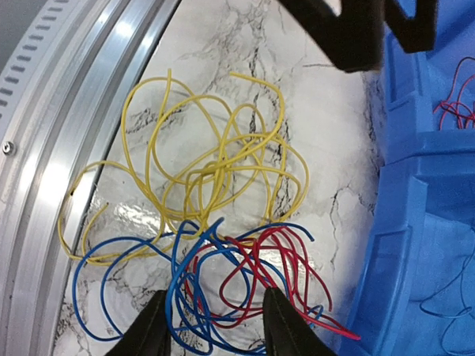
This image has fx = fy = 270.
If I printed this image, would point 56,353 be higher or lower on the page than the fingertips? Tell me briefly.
In the image, point 56,353 appears lower than the fingertips.
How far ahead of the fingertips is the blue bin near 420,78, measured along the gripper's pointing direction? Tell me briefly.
Still 8cm.
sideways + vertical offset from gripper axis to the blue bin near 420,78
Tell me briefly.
13cm right and 8cm up.
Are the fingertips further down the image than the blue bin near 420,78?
Yes.
